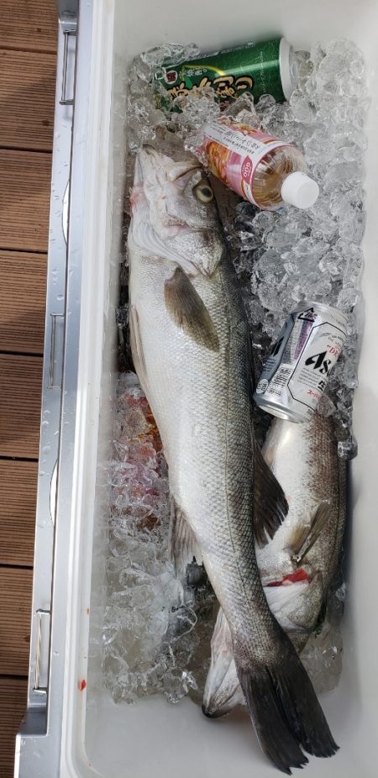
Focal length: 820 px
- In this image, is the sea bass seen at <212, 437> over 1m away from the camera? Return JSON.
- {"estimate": false}
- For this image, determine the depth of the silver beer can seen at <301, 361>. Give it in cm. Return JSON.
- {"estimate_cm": 80.1}
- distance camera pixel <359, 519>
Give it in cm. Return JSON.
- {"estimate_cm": 86.6}
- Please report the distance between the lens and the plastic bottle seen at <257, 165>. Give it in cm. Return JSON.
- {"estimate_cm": 80.6}
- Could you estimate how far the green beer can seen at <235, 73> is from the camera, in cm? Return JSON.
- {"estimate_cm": 88.8}
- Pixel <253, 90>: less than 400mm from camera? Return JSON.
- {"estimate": false}
